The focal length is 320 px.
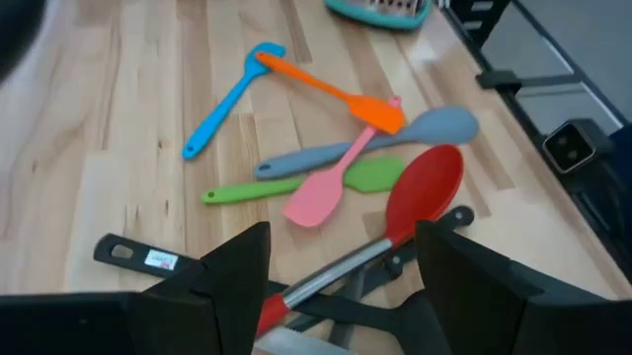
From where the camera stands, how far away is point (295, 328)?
25.6 centimetres

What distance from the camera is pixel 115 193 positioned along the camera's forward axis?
310mm

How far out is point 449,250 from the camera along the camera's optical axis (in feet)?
0.272

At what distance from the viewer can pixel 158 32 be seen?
0.441 m

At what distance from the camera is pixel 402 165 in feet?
1.147

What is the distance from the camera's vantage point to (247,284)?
7.9 cm

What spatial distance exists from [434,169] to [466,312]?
250 mm

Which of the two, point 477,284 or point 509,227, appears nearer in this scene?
point 477,284

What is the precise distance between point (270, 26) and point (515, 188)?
389 mm

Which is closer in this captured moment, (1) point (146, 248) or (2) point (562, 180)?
(1) point (146, 248)

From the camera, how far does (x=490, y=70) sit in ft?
1.449

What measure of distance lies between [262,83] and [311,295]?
0.267 metres

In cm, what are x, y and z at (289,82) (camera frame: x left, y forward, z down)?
(3.6, 40.6, -12.5)

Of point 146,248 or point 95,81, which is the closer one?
point 146,248

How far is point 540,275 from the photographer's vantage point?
68 mm

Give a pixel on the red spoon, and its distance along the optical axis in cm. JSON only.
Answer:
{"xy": [420, 193], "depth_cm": 30.6}

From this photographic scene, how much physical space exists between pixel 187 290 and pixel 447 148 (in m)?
0.295

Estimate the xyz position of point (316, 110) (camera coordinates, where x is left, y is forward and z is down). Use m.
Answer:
(0.002, 0.384, -0.083)
